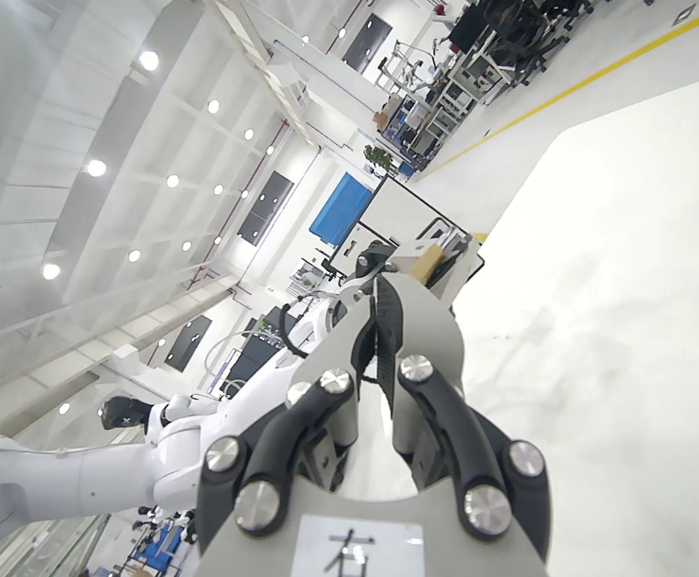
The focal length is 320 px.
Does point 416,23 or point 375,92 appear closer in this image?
point 375,92

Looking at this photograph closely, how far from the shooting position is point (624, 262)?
26.9cm

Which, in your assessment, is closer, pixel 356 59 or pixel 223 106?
pixel 223 106

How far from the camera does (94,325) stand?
4.300 metres

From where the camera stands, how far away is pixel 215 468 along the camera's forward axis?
6.9cm

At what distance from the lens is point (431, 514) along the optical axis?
0.193ft

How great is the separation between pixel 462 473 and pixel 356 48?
709.4 centimetres

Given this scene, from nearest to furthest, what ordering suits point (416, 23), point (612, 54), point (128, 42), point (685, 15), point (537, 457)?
point (537, 457), point (685, 15), point (612, 54), point (128, 42), point (416, 23)

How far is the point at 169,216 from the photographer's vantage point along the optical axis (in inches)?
188.86

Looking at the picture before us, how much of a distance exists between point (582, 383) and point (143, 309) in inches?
240.22

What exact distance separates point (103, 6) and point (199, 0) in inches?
48.30

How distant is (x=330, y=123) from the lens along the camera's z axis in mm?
6025

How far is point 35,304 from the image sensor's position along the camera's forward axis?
334.2 cm

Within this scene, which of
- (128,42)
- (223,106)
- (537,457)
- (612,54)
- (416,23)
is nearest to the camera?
(537,457)

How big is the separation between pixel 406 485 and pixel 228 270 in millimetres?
6153

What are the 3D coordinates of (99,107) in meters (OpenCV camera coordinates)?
(-2.382, -1.728, 2.952)

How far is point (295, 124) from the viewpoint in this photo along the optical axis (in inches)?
233.89

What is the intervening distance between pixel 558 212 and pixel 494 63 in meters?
4.539

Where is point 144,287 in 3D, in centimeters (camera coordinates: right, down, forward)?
(-320.9, -1.1, 496.2)

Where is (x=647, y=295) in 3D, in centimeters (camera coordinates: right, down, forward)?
(23.9, 0.5, 23.2)

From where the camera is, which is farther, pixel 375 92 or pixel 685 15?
pixel 375 92

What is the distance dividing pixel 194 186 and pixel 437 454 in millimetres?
5688

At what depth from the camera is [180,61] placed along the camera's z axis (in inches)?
140.87
